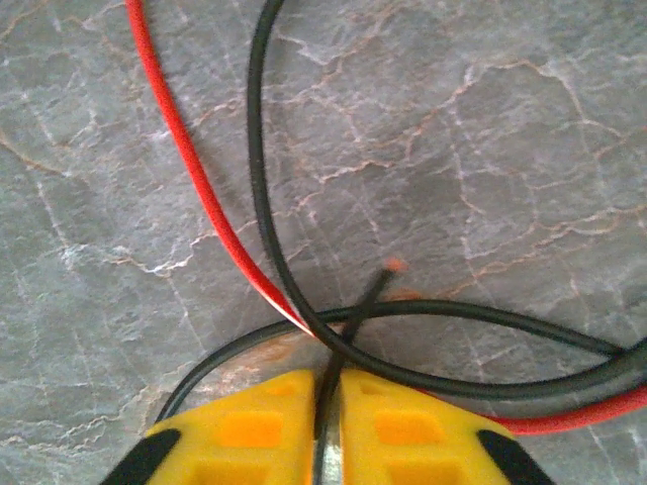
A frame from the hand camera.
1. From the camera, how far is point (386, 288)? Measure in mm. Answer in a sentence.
In camera coordinates, point (386, 288) has a depth of 89 mm.
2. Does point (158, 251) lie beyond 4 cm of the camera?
yes
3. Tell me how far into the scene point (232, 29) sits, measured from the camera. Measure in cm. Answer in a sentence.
The depth of point (232, 29) is 8.7 cm.
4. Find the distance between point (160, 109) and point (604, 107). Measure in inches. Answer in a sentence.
In the real scene, point (160, 109) and point (604, 107) are separated by 3.7 in, point to point.
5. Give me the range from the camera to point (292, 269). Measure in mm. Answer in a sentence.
The camera sees point (292, 269) at a depth of 91 mm.
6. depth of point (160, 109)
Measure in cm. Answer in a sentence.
From where the picture was taken, point (160, 109) is about 9.1 cm away.
